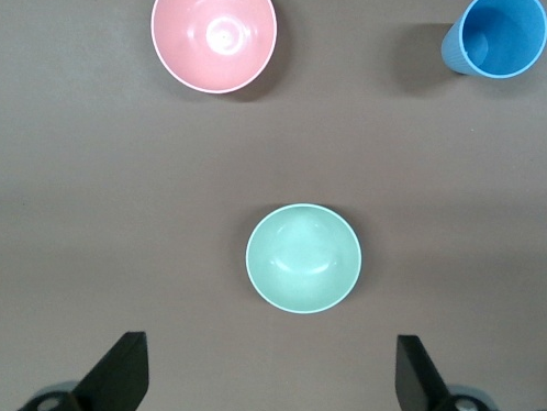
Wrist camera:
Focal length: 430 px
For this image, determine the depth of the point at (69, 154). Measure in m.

0.555

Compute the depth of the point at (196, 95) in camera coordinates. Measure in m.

0.523

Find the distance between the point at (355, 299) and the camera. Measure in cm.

56.2

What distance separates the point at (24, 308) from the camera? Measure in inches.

24.0

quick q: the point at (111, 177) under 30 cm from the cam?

no

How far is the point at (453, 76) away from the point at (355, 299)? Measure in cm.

30.7

